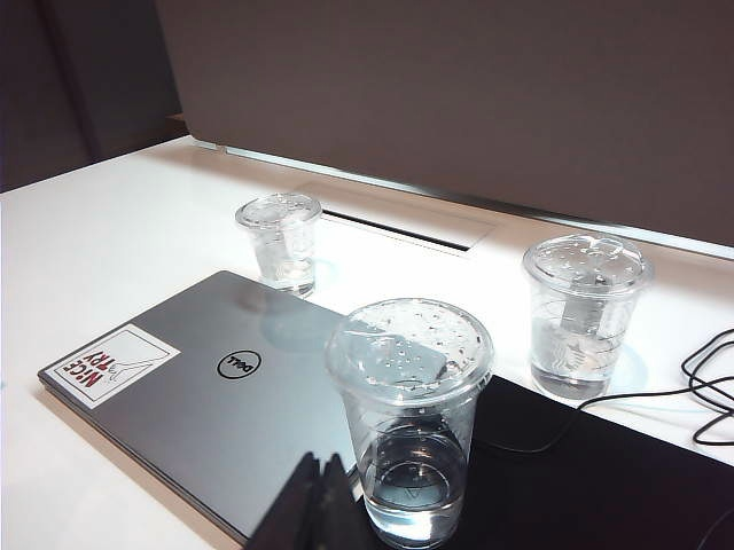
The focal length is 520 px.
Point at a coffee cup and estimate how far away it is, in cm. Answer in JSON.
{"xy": [408, 424], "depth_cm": 27.3}
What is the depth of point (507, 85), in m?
0.69
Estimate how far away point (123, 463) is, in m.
0.42
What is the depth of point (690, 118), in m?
0.58
